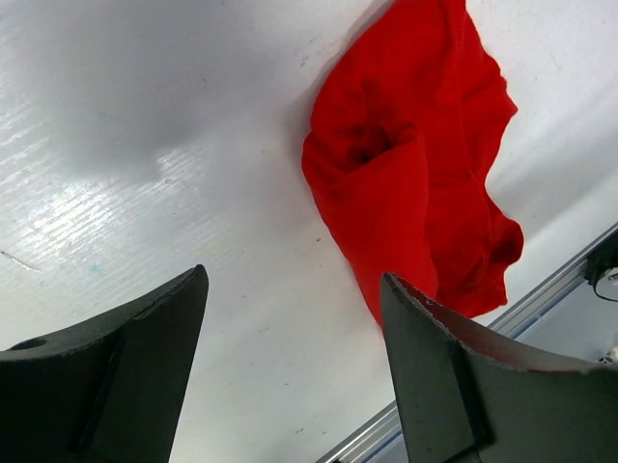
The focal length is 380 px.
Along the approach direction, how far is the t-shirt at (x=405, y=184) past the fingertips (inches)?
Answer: 2.9
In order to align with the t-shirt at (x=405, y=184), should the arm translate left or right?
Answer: right
